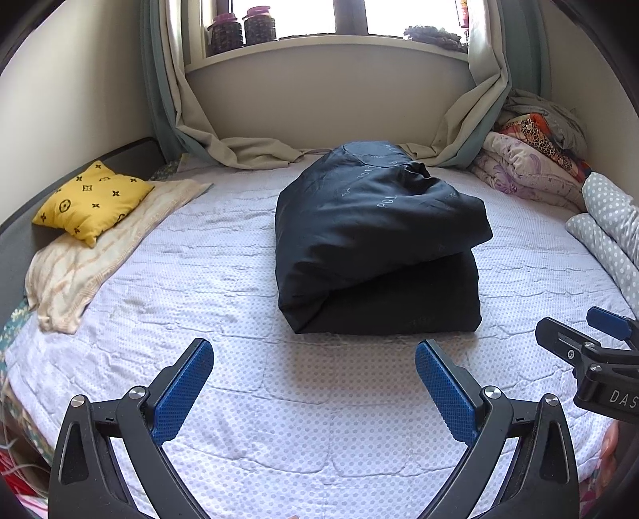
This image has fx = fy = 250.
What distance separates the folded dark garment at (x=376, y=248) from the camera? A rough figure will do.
22 centimetres.
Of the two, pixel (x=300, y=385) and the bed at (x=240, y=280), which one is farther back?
The bed at (x=240, y=280).
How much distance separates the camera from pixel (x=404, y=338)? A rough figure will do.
26 centimetres.
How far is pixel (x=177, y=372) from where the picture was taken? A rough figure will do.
8 centimetres.
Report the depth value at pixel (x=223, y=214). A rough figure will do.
57 centimetres.
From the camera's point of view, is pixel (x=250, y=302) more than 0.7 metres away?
No.
